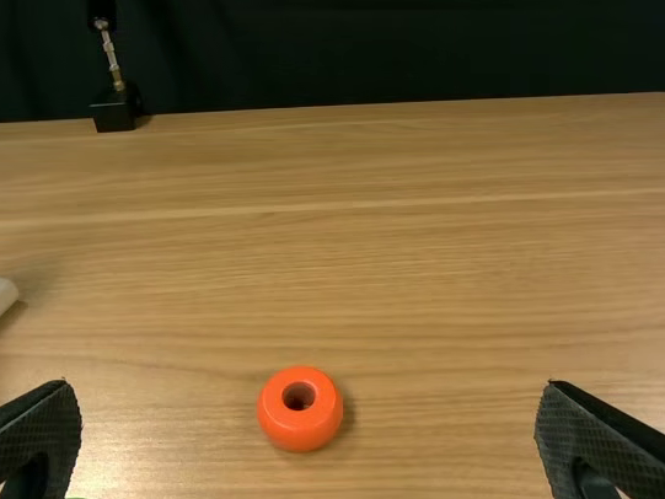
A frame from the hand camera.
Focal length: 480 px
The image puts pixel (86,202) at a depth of 0.43 m.
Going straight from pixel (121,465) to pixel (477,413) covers 0.19 m.
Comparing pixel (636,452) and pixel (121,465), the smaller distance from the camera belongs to pixel (636,452).
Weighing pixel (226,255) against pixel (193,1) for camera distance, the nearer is pixel (226,255).
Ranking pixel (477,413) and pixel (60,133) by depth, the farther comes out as pixel (60,133).
